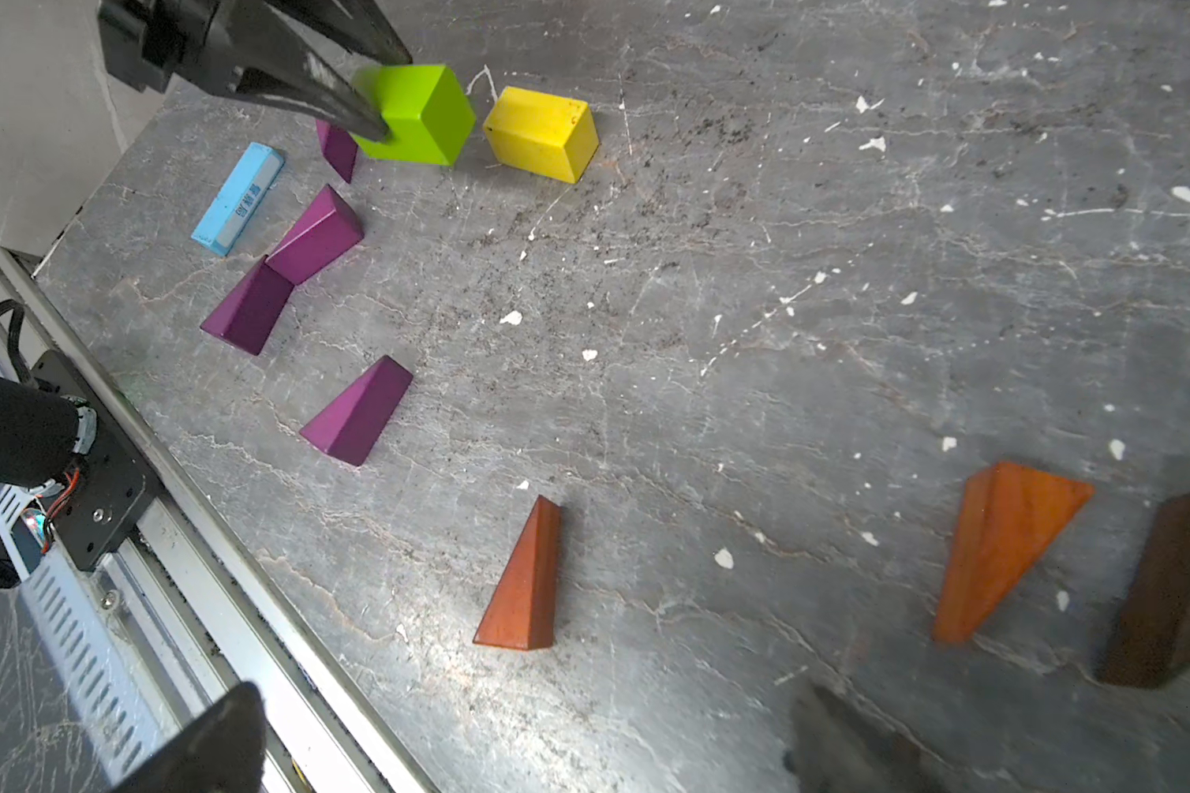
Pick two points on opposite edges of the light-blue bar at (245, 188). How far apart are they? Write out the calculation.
True size ≈ 8.7 cm
Edges: (207, 249), (271, 148)
Apparent size = √((271 - 207)² + (249 - 148)²) = 120 px
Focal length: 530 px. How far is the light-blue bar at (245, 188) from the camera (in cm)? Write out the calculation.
Distance from the camera = focal length · true size / apparent size = 530 · 8.7 / 120 = 38.4 cm
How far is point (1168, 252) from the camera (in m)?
0.21
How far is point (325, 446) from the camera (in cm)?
27.9
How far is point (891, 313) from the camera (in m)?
0.23
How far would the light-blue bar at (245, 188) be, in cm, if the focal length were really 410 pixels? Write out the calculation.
Distance from the camera = focal length · true size / apparent size = 410 · 8.7 / 120 = 29.7 cm
